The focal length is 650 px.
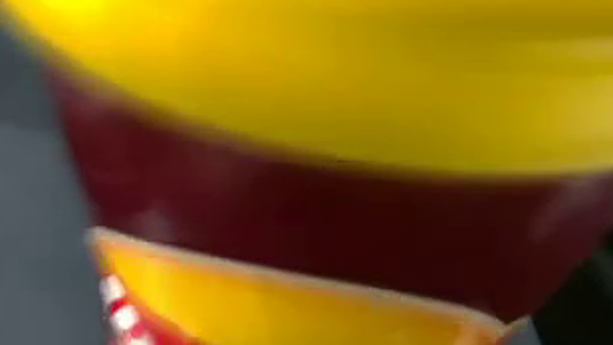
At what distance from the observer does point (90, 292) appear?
0.759 ft

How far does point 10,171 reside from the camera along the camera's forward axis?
25.7 centimetres

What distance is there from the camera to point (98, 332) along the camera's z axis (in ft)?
0.729

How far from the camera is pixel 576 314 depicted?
0.331ft

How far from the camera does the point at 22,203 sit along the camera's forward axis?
249 millimetres
